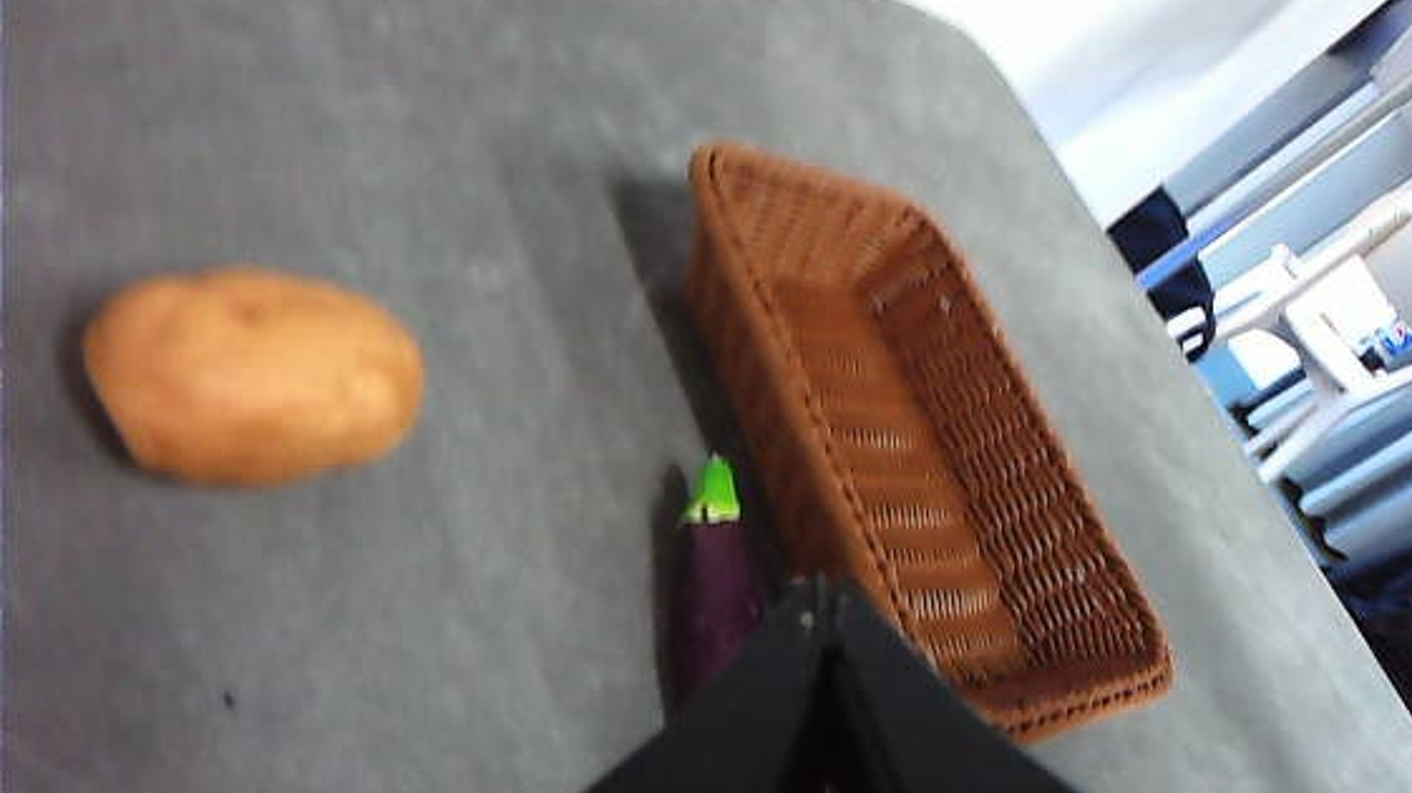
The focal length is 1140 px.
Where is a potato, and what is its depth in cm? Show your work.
Location: (255, 376)
Endpoints: (252, 268), (252, 484)
Span in the image = 484 - 268 = 216 px
Real span ≈ 6.1 cm
Depth = focal length · real span / span in the image = 1140 · 6.1 / 216 = 32.2 cm
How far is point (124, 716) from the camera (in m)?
0.28
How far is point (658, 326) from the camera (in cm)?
52.1
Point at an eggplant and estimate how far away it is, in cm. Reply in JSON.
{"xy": [718, 585], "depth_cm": 41.2}
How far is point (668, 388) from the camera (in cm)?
50.0
